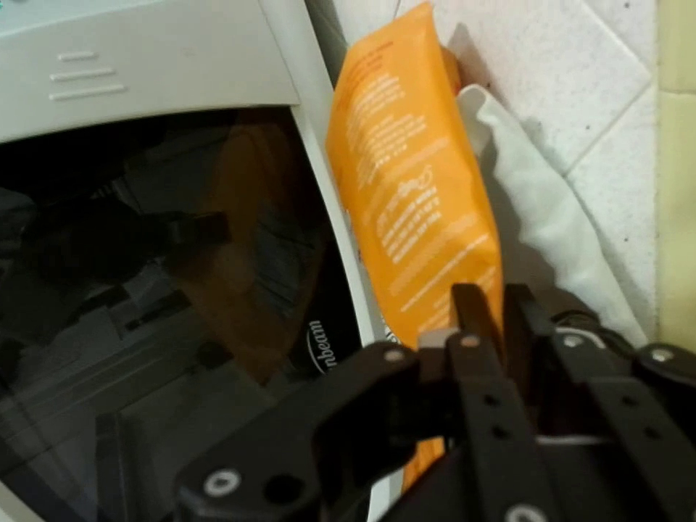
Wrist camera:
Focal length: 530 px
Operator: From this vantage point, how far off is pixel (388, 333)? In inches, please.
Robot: Around 12 in.
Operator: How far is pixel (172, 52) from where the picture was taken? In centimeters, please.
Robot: Around 22 cm.
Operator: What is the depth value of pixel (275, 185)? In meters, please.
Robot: Around 0.28 m.
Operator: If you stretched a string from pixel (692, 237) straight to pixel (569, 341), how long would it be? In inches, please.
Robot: Around 3 in.
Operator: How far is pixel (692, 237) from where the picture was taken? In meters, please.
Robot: Around 0.16 m.
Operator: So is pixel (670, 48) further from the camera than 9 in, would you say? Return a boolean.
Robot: False
